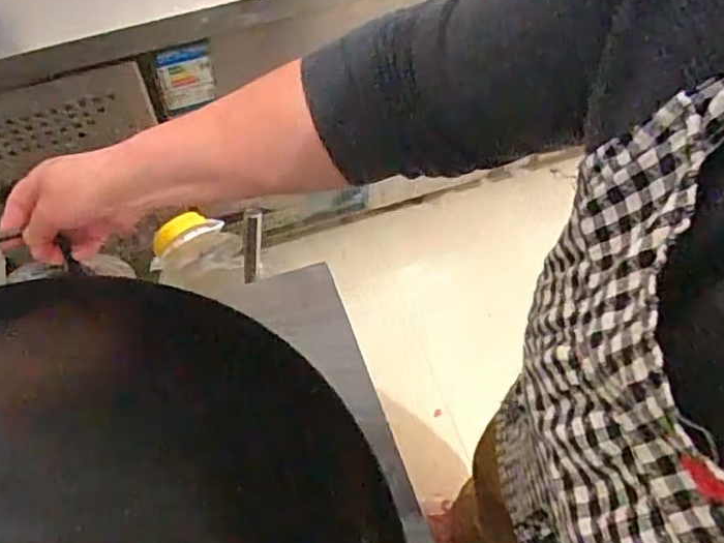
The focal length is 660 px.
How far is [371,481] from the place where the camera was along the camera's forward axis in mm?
483

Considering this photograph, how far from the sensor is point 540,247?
139.6 cm

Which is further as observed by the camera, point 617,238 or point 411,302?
point 411,302

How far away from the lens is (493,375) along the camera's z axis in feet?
4.58

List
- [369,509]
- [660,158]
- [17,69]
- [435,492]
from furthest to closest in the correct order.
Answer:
[435,492] → [17,69] → [369,509] → [660,158]

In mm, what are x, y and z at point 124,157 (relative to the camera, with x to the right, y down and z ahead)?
(-160, -76, 423)

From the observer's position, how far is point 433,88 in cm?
37.5

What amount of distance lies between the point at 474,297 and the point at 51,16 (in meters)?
0.96

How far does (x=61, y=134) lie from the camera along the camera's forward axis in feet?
3.00

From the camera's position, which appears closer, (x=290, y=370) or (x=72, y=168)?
(x=72, y=168)

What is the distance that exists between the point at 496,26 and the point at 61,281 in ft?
1.23

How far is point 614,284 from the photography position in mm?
248

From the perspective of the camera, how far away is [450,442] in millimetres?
1361

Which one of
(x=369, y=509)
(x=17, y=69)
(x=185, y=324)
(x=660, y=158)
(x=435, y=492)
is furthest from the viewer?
(x=435, y=492)

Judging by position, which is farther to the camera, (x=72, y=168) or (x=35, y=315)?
(x=35, y=315)

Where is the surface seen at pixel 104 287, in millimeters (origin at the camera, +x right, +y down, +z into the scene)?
(-206, 12, 510)

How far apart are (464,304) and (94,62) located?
0.88 m

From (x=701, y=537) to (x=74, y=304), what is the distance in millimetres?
445

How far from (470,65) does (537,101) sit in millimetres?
43

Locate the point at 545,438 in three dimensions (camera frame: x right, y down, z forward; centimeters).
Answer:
(8.0, 7.3, 31.1)

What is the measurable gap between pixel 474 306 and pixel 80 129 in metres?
0.85

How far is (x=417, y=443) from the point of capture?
1.36 metres

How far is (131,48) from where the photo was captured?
802 mm
